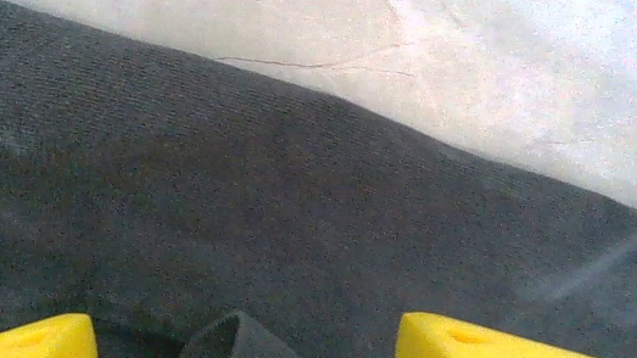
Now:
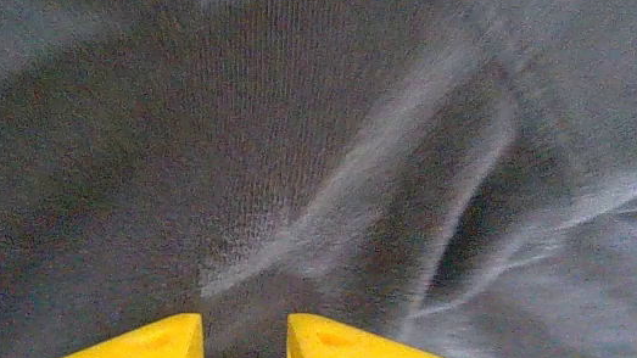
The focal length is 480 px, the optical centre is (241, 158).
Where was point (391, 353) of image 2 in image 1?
on the gripper
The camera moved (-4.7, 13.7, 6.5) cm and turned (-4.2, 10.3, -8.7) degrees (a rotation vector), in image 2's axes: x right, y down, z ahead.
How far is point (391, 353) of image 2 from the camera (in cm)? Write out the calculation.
Same point in image 1: it moves with the camera, so can't triangulate
Depth by eye ≈ 7.2 cm
